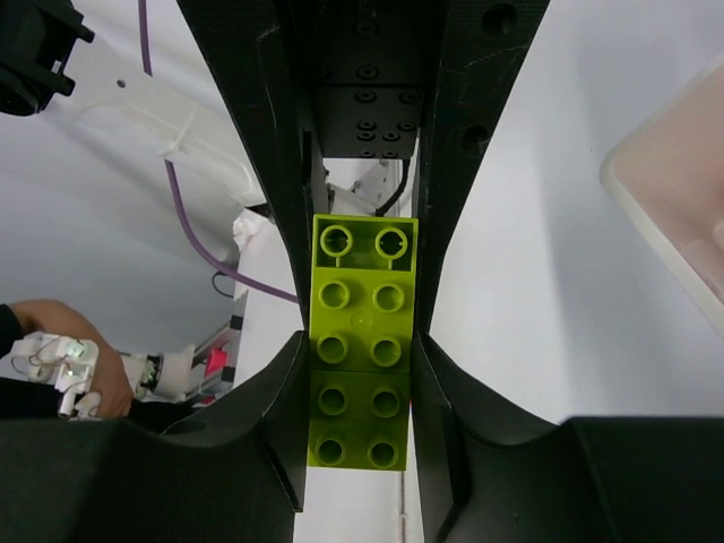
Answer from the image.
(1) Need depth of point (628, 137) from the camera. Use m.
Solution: 0.213 m
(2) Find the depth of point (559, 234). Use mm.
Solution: 340 mm
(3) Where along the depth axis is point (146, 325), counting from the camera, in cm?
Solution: 190.4 cm
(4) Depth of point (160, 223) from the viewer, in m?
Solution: 1.264 m
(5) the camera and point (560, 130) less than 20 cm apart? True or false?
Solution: false
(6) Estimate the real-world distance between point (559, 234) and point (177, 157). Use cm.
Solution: 34.1 cm
